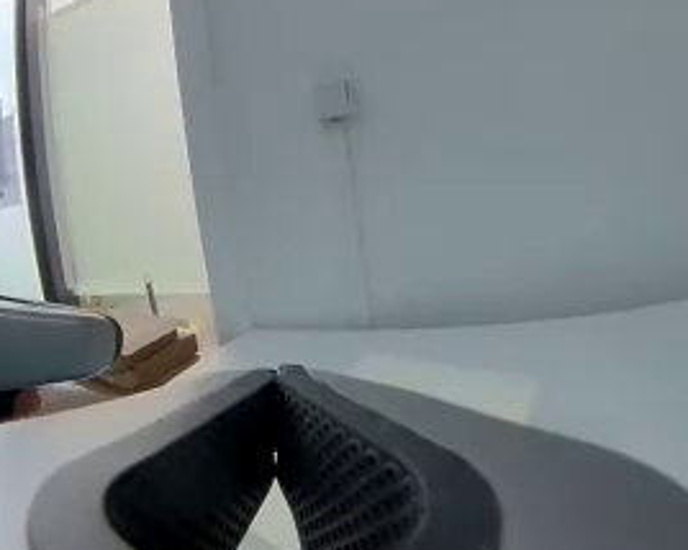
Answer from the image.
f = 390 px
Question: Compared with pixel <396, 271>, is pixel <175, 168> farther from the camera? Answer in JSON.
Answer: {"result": true}

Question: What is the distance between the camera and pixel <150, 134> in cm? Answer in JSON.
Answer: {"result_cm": 113.0}

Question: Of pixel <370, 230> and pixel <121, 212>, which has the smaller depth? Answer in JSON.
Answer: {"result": "pixel <370, 230>"}

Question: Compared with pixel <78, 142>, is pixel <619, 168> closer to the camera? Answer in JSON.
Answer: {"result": true}

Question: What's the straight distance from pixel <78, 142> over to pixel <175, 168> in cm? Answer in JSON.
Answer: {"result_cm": 48.5}

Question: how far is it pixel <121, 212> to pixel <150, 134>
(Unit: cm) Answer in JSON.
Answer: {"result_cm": 30.7}

